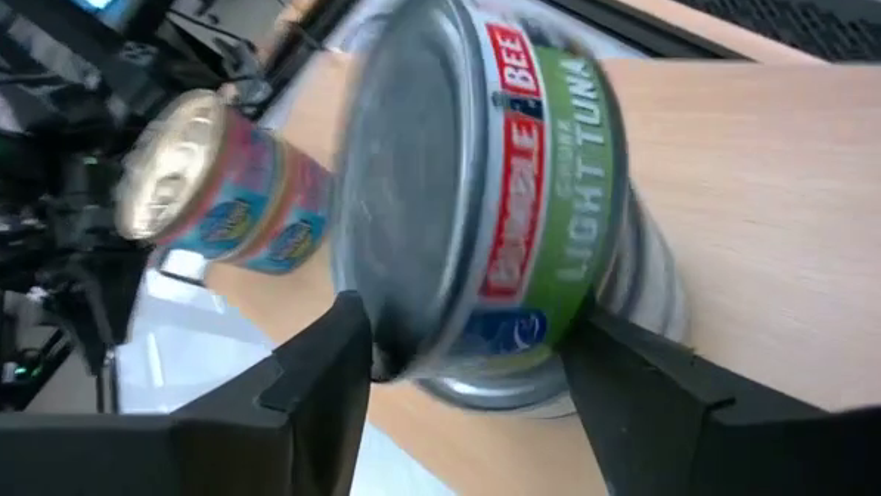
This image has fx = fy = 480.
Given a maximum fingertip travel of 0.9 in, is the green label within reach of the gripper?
no

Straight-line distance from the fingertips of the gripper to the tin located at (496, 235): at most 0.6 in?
no

